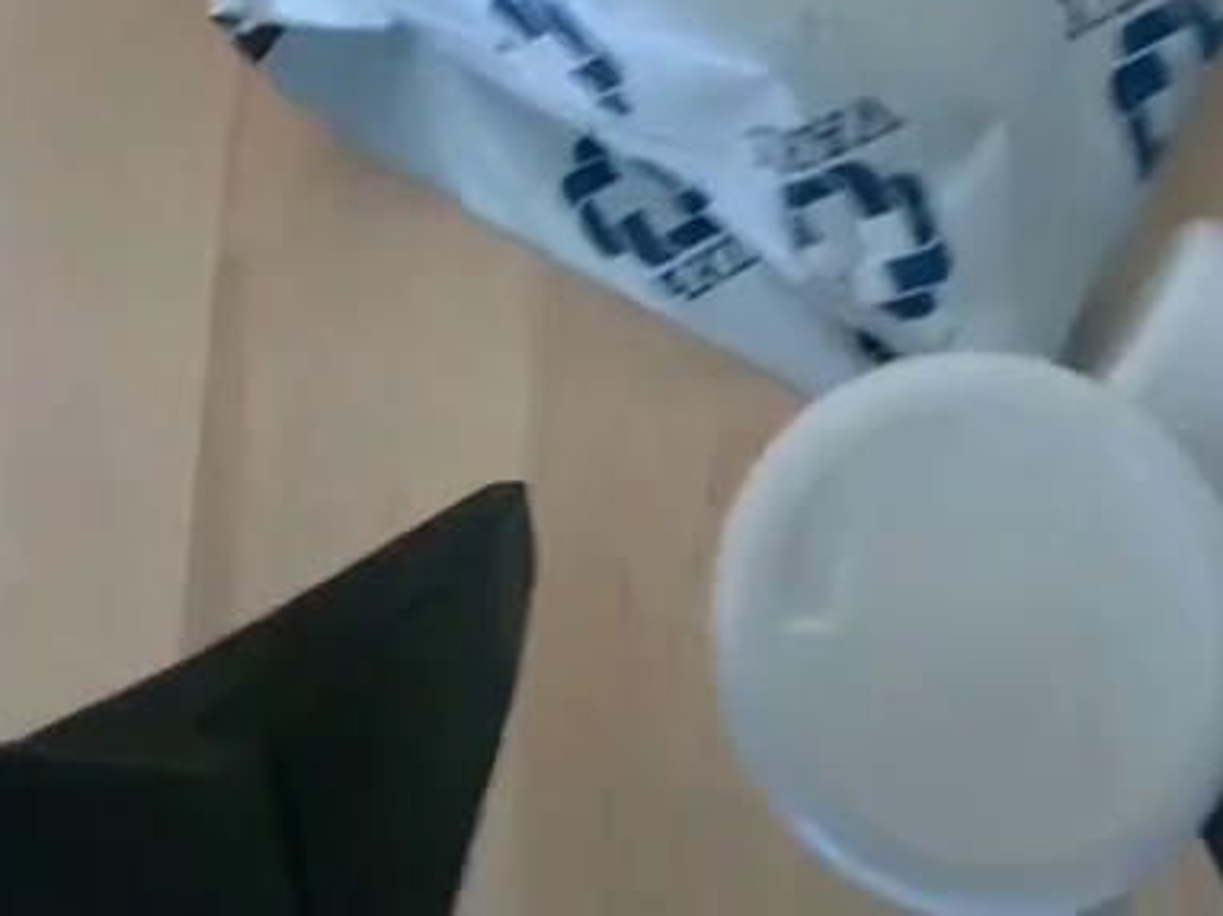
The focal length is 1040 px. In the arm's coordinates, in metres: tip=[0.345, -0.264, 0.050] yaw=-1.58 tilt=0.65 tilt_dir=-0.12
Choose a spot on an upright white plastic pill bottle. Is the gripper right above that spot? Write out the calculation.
Upright white plastic pill bottle: at (981, 626)
Where the gripper would land: (822, 529)
Gap right in the picture ≈ 0.004 m
Gap up in the picture ≈ -0.012 m
Picture right, in the arm's axes = (cos(yaw), sin(yaw)) = (cos(-1.58), sin(-1.58)) = (-0.009, -1.000)
Picture up, in the arm's axes = (-sin(yaw), cos(yaw)) = (1.000, -0.009)
Move = gap right × picture right + gap up × picture up = 0.004 × (-0.009, -1.000) + (-0.012) × (1.000, -0.009) = (-0.012, -0.004) m
New position = tip + move = (0.345, -0.264) + (-0.012, -0.004) = (0.333, -0.268) m
Length of the move = √((-0.012)² + (-0.004)²) = 0.013 m
Lined up (within 0.02 m)? 0.013 < 0.02, so yes
